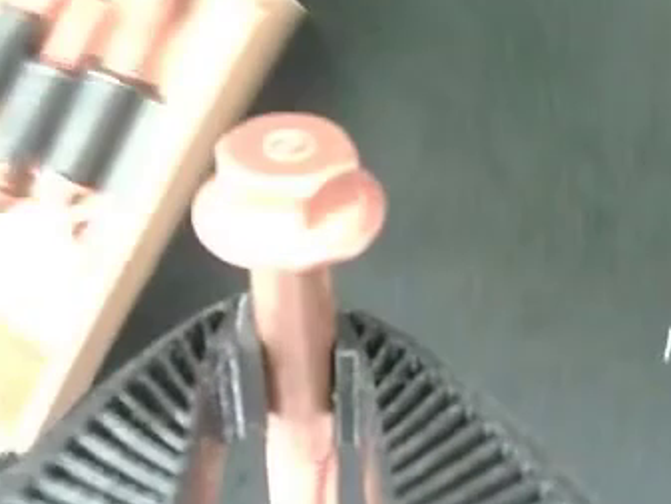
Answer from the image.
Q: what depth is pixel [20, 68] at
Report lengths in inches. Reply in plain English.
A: Relative to the camera, pixel [20, 68] sits at a depth of 11.2 in.
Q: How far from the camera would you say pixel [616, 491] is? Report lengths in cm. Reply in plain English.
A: Looking through the camera, pixel [616, 491] is about 27.0 cm away.
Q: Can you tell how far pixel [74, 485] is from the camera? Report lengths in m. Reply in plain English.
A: In this image, the depth of pixel [74, 485] is roughly 0.093 m.
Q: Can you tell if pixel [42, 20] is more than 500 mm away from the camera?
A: Nope
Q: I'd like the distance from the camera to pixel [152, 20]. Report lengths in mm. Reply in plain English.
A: From the viewpoint of this photo, pixel [152, 20] is 273 mm away.
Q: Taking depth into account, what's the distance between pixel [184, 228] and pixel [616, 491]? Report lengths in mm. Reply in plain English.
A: A string stretched from pixel [184, 228] to pixel [616, 491] would measure 153 mm.
